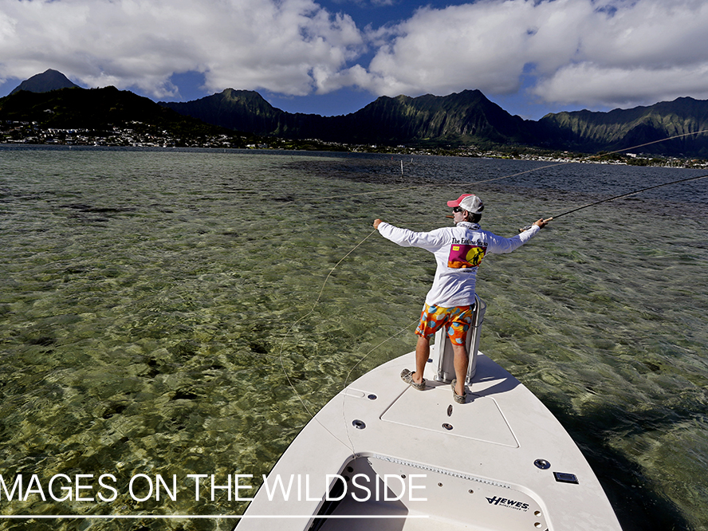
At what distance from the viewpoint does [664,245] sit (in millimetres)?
22175

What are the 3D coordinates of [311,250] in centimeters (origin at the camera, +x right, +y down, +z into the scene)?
(-206, -69, 1768)

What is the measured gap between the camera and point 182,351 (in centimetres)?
873

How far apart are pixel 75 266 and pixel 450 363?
13.8 meters

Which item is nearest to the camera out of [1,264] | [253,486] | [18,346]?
[253,486]

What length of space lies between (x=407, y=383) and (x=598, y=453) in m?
3.61

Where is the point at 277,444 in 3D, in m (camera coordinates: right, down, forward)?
(-1.32, 3.06, 6.32)

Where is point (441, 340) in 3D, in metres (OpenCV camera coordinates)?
(1.40, 1.22, 6.13)

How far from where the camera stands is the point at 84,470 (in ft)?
18.0

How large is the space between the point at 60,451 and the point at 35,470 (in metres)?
0.39

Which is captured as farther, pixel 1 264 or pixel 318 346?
pixel 1 264

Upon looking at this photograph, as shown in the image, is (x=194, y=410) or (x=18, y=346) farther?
(x=18, y=346)

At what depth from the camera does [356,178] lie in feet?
201

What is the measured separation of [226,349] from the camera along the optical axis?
9.00m

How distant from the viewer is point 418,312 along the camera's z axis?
11890 mm

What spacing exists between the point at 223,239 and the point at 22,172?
145ft

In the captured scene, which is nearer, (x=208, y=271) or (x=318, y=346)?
(x=318, y=346)

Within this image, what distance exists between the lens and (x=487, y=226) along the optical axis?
26.7 m

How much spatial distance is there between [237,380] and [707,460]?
861 cm

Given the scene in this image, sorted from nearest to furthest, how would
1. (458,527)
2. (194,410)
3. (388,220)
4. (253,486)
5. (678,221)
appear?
(458,527)
(253,486)
(194,410)
(388,220)
(678,221)

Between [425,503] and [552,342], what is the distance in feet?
23.7

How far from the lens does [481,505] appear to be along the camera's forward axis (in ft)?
14.4

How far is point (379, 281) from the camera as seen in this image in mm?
14276
